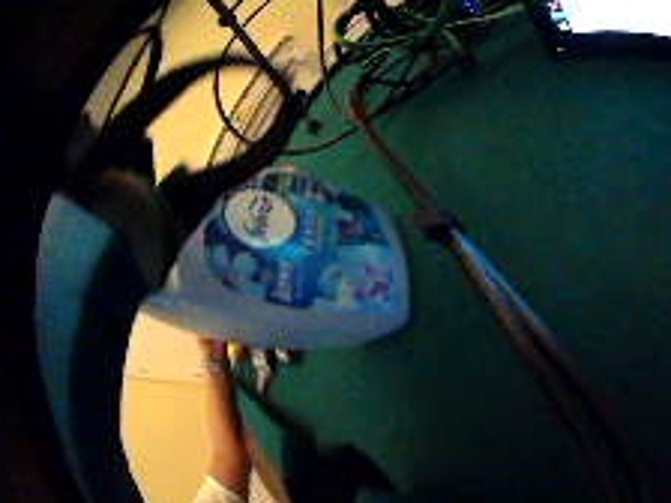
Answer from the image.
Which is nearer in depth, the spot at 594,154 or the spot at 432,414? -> the spot at 594,154
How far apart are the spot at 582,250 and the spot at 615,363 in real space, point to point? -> 44 millimeters
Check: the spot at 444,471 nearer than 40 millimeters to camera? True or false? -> false
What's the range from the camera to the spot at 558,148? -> 73 millimeters
